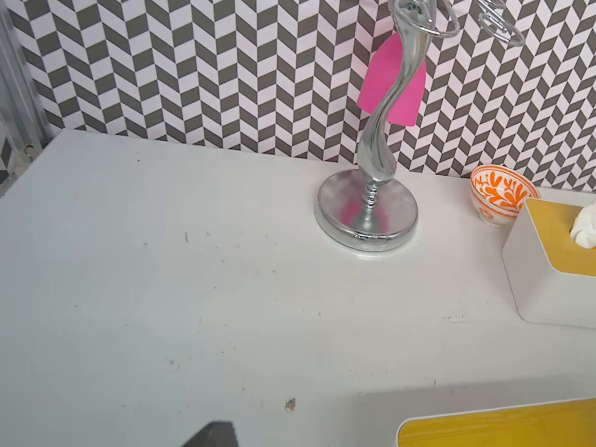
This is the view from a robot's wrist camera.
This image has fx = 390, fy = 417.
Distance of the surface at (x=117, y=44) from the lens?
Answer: About 567mm
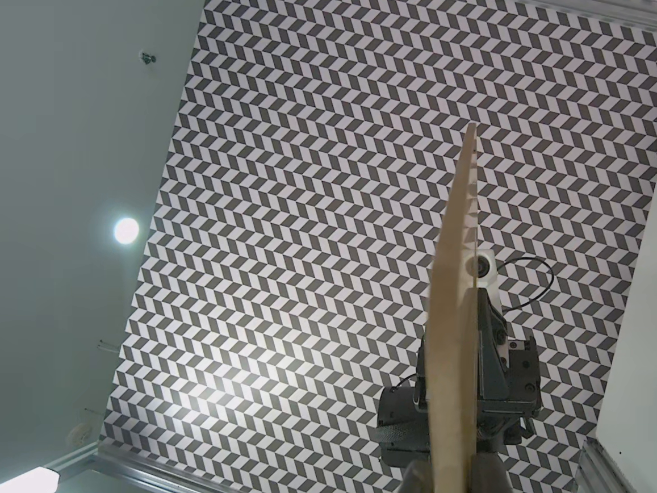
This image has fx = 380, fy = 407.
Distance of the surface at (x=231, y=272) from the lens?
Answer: About 782mm
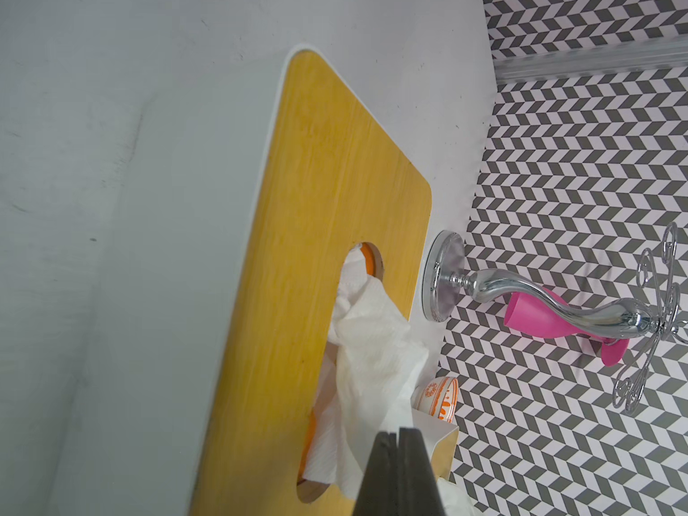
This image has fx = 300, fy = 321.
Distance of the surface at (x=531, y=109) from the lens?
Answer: About 562mm
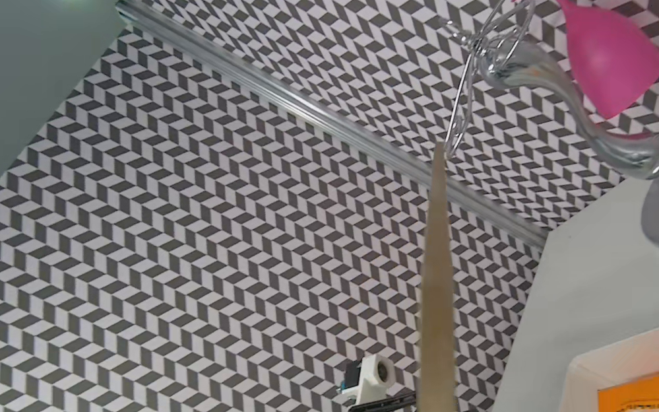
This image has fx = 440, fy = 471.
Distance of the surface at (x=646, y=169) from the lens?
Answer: About 442mm
